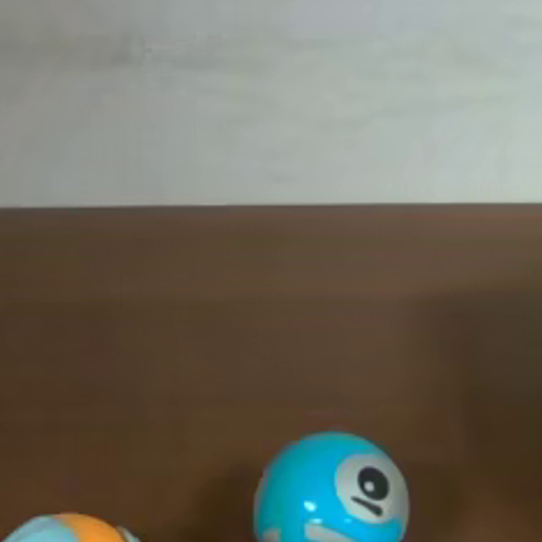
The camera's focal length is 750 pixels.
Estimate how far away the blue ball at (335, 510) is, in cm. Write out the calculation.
True size ~ 5.5 cm
Endpoints: (254, 510), (407, 510)
Size in the image = 407 - 254 = 153 px
Depth = focal length * true size / size in the image = 750 * 5.5 / 153 = 27.0 cm
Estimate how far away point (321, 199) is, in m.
0.619
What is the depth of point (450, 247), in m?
0.554
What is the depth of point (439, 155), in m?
0.605
